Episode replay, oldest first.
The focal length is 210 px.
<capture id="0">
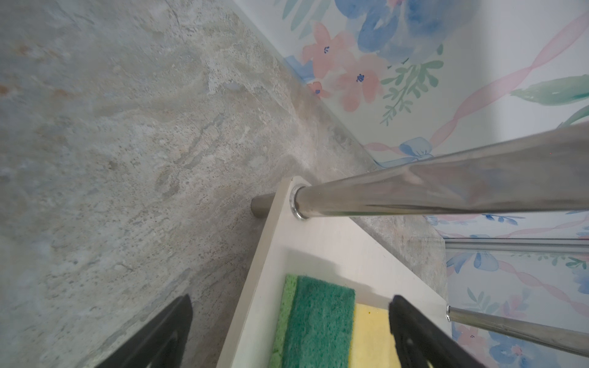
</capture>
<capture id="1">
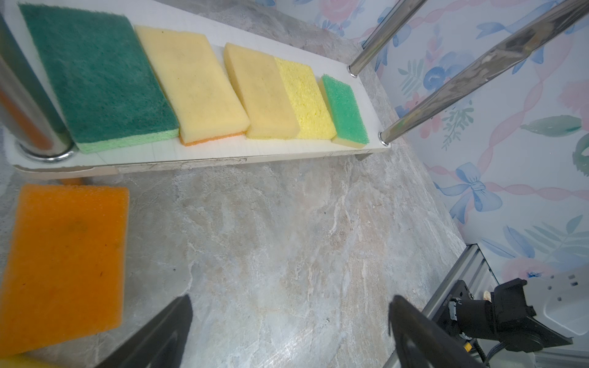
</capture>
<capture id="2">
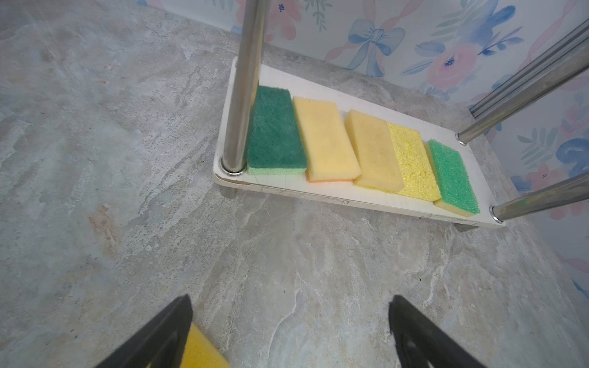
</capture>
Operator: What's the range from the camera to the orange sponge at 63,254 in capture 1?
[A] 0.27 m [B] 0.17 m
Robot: B
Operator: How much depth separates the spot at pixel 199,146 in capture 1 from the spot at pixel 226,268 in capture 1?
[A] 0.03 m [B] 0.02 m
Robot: A
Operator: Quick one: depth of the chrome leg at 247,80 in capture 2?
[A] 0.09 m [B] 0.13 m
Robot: B
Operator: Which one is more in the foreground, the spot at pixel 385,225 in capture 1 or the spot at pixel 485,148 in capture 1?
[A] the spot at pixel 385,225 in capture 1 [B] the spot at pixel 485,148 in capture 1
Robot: A
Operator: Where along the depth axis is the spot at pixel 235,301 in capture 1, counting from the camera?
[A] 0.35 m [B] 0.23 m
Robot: B
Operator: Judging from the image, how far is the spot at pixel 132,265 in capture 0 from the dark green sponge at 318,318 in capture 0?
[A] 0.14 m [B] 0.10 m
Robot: A
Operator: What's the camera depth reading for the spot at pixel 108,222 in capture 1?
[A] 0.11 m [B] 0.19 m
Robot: B
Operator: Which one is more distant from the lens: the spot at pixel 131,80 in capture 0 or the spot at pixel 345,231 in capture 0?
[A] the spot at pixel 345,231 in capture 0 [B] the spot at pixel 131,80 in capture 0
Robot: A
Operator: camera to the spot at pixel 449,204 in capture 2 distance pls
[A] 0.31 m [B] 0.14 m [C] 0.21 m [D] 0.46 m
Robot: A
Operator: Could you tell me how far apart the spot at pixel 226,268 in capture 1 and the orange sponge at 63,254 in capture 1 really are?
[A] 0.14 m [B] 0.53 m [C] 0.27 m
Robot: A
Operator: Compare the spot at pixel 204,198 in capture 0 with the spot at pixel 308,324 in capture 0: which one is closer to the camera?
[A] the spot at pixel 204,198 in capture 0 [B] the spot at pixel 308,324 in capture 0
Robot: B
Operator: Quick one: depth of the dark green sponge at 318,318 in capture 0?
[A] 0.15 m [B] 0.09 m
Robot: A
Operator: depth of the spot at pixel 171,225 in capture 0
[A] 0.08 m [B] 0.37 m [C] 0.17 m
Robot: C
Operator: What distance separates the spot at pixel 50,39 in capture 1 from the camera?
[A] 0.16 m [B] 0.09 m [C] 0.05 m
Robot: A
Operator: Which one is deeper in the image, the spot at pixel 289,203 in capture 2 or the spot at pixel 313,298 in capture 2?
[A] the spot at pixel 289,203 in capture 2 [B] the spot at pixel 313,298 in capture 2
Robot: A
